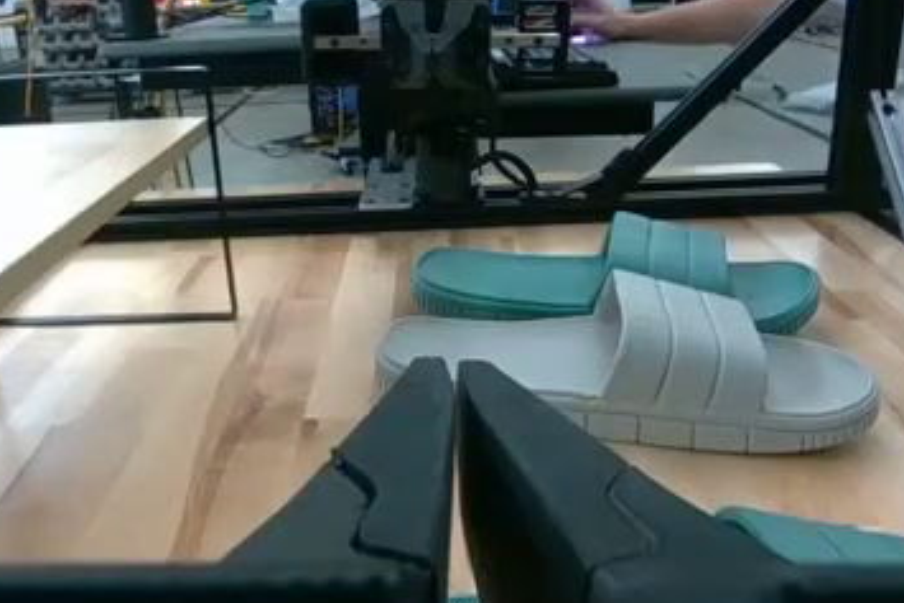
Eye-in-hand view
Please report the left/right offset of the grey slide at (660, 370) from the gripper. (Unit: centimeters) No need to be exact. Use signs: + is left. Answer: -14
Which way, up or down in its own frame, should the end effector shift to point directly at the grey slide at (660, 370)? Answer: down
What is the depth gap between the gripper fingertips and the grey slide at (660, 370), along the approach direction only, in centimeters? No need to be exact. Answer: 28
